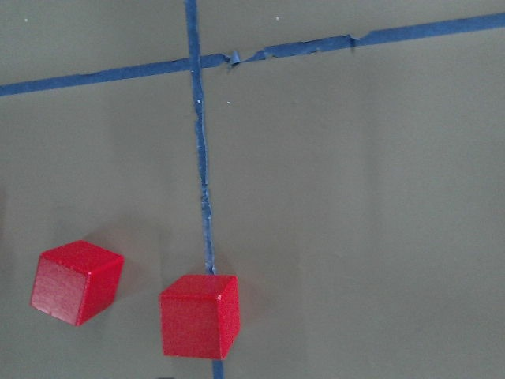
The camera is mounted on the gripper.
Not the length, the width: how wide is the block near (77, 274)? 67 millimetres
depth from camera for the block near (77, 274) 286 millimetres
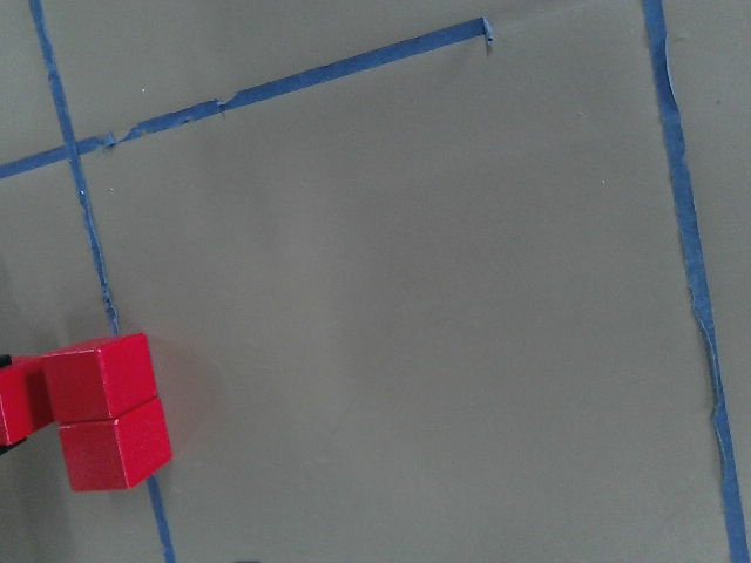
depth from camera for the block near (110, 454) 364 millimetres
